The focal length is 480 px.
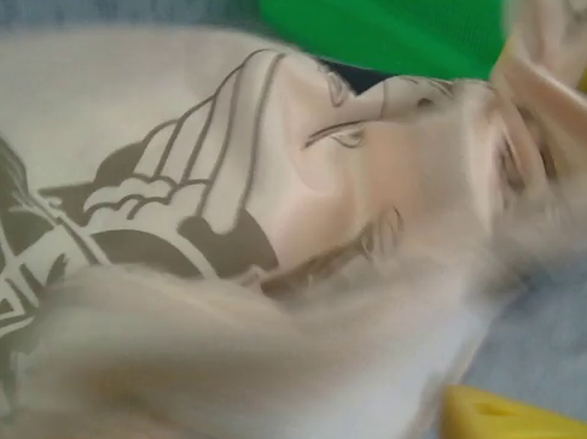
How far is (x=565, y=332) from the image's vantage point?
1.314 ft

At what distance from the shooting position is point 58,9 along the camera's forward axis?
526 mm

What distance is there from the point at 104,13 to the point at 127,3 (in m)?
0.03

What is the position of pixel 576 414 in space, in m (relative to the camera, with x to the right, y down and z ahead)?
(0.222, 0.153, 0.348)

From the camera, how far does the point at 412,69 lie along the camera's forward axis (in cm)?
62.0

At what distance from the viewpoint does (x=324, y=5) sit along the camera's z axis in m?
0.55

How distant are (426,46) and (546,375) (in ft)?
1.63

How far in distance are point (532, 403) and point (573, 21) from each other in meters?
0.30

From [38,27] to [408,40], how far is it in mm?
430

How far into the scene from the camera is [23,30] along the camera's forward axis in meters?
0.52

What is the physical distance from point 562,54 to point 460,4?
0.59 metres

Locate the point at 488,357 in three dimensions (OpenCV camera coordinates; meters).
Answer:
(0.158, 0.112, 0.370)

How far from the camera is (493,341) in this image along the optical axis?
1.247 feet

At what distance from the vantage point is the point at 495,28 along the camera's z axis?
653mm

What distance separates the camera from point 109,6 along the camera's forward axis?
22.15 inches

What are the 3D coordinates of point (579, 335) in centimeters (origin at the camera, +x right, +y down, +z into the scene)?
(25.5, 10.4, 40.0)

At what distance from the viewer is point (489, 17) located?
25.72 inches
